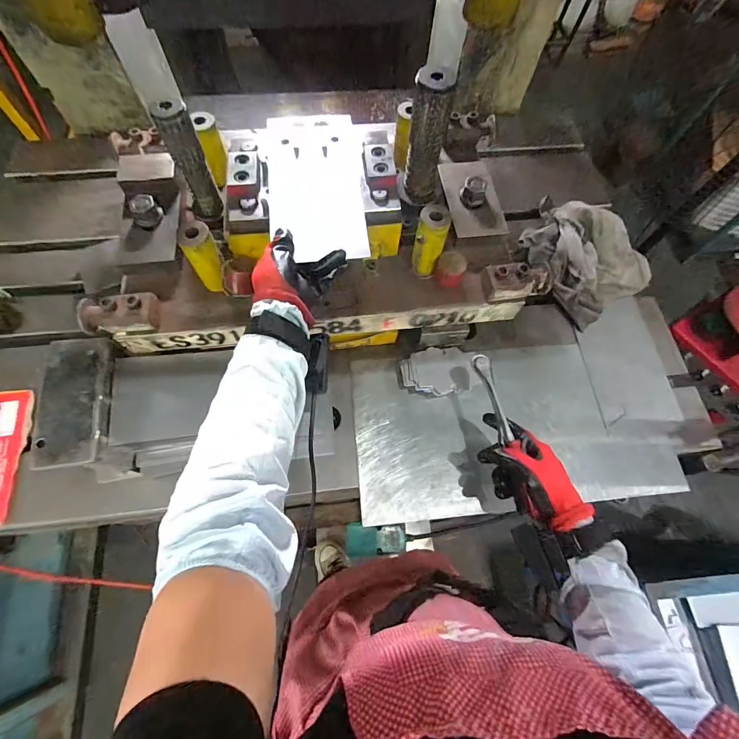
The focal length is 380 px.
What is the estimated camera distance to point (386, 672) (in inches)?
9.23

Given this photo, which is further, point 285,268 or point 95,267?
point 95,267

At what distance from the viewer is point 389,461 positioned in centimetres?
58.3

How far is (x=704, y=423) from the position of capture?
0.621 m

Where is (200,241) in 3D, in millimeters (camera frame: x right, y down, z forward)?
(-206, -155, 460)

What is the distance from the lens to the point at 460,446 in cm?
59.4

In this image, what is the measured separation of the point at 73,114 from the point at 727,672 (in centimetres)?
214.8

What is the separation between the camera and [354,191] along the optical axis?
0.507 meters

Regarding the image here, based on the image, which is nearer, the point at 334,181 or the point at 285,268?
the point at 285,268

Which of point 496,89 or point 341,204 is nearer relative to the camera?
point 341,204

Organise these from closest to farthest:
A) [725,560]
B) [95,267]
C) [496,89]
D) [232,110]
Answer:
[95,267] < [496,89] < [232,110] < [725,560]

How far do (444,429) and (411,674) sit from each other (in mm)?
401

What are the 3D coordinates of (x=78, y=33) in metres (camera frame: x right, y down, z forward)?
(-0.198, -0.228, 0.258)

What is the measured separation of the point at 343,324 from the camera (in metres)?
0.543

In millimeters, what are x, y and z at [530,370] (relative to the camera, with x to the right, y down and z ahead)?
(277, 2, 650)

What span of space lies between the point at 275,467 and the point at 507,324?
49.9 cm

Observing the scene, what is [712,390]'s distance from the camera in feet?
3.336

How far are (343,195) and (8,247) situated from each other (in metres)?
0.631

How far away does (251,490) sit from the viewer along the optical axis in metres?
0.285

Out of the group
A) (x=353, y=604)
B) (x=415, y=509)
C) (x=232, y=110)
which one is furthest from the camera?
(x=232, y=110)

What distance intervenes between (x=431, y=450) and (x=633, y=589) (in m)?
0.293

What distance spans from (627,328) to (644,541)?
1394 mm

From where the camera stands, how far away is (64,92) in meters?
0.745
